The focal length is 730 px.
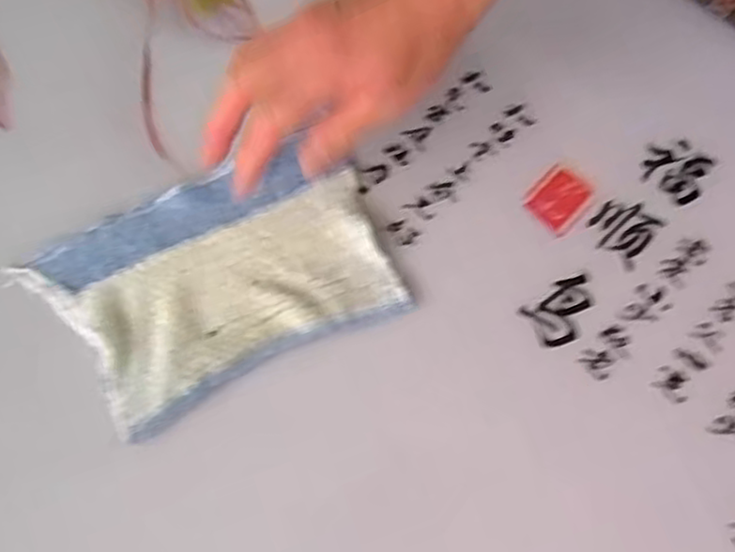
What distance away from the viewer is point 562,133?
1.522ft

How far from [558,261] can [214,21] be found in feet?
0.913

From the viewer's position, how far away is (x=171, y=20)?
49.6 centimetres

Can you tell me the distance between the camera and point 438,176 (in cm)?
44.9

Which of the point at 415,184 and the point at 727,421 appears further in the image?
the point at 415,184

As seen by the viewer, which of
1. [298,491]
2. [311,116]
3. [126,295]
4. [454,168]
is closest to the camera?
[311,116]

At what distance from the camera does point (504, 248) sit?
1.423 ft

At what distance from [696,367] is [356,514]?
0.941 feet

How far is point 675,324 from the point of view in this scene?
0.414 meters

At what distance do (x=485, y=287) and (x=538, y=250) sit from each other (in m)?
0.040

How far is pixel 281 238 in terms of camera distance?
16.71 inches

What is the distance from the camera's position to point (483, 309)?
42.2 cm

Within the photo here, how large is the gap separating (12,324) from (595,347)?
0.417m

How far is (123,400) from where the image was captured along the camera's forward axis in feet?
1.259

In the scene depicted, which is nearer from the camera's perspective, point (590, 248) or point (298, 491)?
point (590, 248)

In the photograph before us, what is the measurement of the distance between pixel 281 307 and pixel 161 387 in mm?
76

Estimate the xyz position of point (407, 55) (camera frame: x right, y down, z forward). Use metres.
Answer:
(0.020, -0.108, 0.358)

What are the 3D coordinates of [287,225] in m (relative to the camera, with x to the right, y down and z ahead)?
(-0.047, -0.030, 0.428)

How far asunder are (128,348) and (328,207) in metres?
0.138

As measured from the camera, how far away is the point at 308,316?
1.314ft

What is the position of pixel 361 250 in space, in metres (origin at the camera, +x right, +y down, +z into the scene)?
(-0.003, -0.015, 0.419)

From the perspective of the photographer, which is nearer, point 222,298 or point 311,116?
point 311,116

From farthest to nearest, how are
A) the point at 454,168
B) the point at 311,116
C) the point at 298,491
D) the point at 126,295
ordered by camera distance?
the point at 298,491, the point at 454,168, the point at 126,295, the point at 311,116
